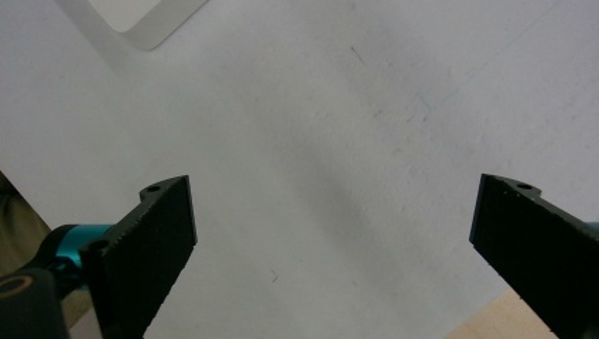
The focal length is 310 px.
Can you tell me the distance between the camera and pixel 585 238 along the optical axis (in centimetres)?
6.2

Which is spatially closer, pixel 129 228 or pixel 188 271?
pixel 129 228

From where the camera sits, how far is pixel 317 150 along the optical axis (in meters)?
0.20

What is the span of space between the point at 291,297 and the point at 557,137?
0.20m

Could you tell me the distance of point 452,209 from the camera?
0.19m

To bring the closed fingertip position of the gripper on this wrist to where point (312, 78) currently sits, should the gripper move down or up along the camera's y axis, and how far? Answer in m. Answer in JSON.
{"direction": "up", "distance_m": 0.067}

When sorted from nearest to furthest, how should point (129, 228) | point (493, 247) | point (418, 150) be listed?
point (129, 228) < point (493, 247) < point (418, 150)

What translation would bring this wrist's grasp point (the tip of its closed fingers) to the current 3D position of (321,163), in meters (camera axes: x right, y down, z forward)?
(0.006, -0.013, 0.086)

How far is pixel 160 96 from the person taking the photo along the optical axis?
0.20 meters

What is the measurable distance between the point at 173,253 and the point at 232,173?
0.383 ft

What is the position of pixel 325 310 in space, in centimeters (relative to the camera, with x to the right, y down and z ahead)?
(1.8, 9.2, 20.1)

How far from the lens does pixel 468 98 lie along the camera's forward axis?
0.19 m

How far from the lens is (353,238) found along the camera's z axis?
0.20 meters

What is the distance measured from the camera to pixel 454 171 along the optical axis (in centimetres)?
19.4

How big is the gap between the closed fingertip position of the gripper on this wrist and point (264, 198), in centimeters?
9.5

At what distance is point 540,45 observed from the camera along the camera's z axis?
0.619ft

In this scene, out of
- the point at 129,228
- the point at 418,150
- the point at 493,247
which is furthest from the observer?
the point at 418,150

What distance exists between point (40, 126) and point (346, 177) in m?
0.21

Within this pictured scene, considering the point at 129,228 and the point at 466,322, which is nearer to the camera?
the point at 129,228

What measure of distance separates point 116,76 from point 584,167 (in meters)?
0.31

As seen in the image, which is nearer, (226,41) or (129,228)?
(129,228)

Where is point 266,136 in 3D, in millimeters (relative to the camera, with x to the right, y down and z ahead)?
(-21, -22, 200)

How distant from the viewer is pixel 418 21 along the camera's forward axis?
193mm

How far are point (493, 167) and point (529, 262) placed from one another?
0.442ft

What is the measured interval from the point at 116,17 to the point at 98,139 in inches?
3.17

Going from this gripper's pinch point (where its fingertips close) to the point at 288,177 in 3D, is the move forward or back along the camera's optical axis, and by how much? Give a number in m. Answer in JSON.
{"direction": "forward", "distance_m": 0.087}

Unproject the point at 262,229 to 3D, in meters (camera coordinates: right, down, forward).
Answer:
(-0.024, 0.039, 0.202)
